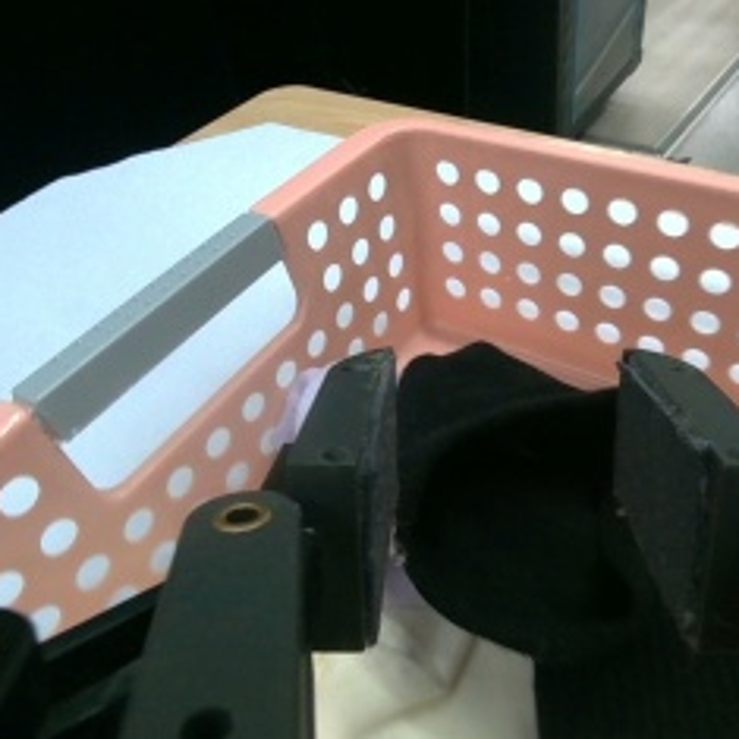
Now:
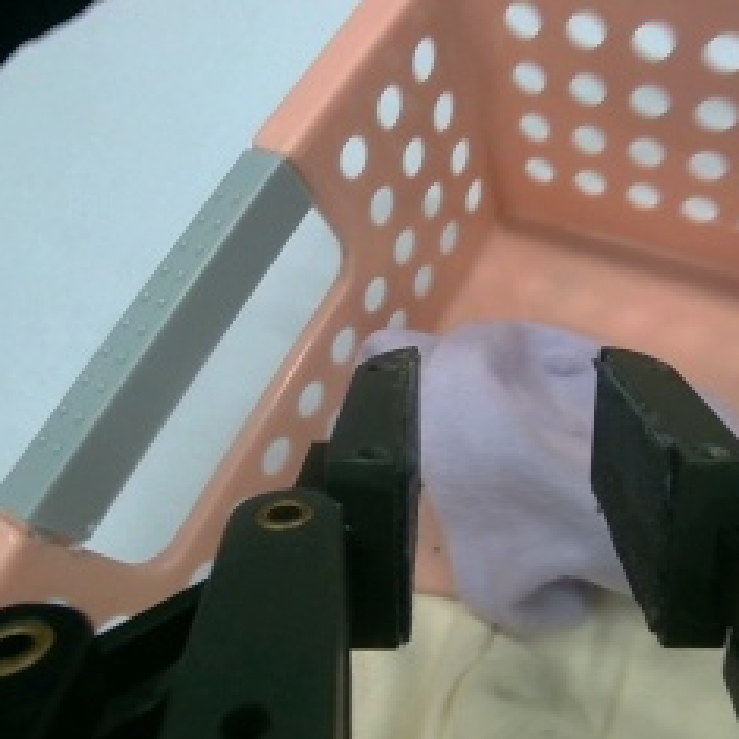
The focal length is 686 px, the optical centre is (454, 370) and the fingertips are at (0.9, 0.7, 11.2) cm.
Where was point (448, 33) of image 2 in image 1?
[395, 176]
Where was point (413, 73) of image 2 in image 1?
[368, 193]
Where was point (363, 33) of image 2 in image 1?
[339, 157]
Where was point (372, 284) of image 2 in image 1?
[316, 334]
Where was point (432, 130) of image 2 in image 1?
[377, 237]
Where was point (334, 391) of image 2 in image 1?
[274, 407]
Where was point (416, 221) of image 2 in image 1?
[357, 299]
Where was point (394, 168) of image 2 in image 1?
[346, 253]
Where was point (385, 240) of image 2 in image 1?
[331, 304]
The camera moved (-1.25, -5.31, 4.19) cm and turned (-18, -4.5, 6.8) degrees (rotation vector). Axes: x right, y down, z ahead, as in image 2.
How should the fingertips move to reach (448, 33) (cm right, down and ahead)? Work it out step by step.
Same point in image 1: (395, 176)
Lens distortion: small
Corrected for the turn = (395, 176) rotated by (18, 4.5, -6.8) degrees = (404, -80)
Disparity in y = -80 - 33 = -113 px
Pixels from centre = -80 - 370 = -450 px
Depth = (focal length * move down - pixels from centre * move ahead) / disparity = (686 * (-5.31) - (-450) * 4.19) / (-113) = (-3642.66 - (-1885.5)) / (-113) = -1757.16 / (-113) = 15.6 cm
Right of the camera = (x - centre x) * depth / focal length = (448 - 454) * 15.6 / 686 = -0.1 cm
Down from the camera = (y - centre y) * depth / focal length = (33 - 370) * 15.6 / 686 = -7.7 cm
Offset = (right, down, depth) - fingertips = (-0.1, -7.7, 15.6) - (0.9, 0.7, 11.2) = (-1.0, -8.4, 4.4) cm
Would closing now pinch that exact spot? no
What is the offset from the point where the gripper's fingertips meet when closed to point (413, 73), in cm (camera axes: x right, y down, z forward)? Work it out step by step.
Same point in image 1: (368, 193)
Lens distortion: small
Corrected for the turn = (368, 193) rotated by (18, 4.5, -6.8) degrees = (377, -53)
Disparity in y = -53 - 73 = -126 px
Pixels from centre = -53 - 370 = -423 px
Depth = (focal length * move down - pixels from centre * move ahead) / disparity = (686 * (-5.31) - (-423) * 4.19) / (-126) = (-3642.66 - (-1772.37)) / (-126) = -1870.29 / (-126) = 14.8 cm
Right of the camera = (x - centre x) * depth / focal length = (413 - 454) * 14.8 / 686 = -0.9 cm
Down from the camera = (y - centre y) * depth / focal length = (73 - 370) * 14.8 / 686 = -6.4 cm
Offset = (right, down, depth) - fingertips = (-0.9, -6.4, 14.8) - (0.9, 0.7, 11.2) = (-1.8, -7.1, 3.6) cm
Would closing now pinch that exact spot? no
